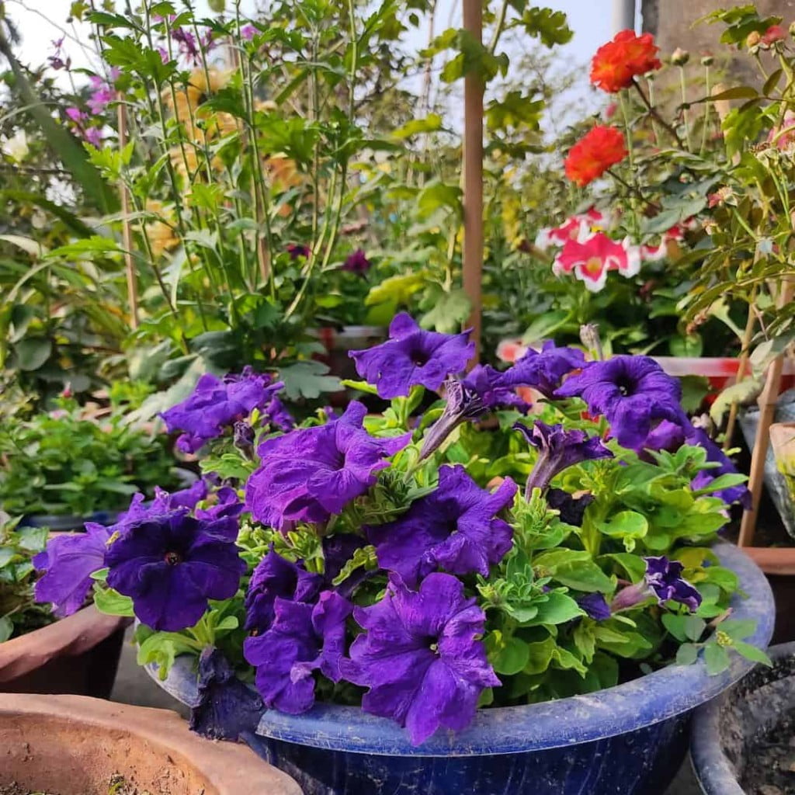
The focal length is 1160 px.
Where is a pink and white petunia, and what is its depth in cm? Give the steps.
Pixel: (597, 260)
Edge pixels: (553, 263), (639, 257)
Size in pixels = √((639 - 553)² + (263 - 257)²) = 86 px
Real size ≈ 7.5 cm
Depth = focal length · real size / size in pixels = 1160 · 7.5 / 86 = 101.2 cm
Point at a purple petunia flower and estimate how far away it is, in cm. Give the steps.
Pixel: (422, 656)
Edge pixels: (422, 581), (424, 740)
Size in pixels = √((424 - 422)² + (740 - 581)²) = 159 px
Real size ≈ 7.9 cm
Depth = focal length · real size / size in pixels = 1160 · 7.9 / 159 = 57.6 cm
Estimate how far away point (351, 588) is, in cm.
61.5
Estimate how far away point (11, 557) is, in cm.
76.9
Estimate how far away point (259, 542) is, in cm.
65.8
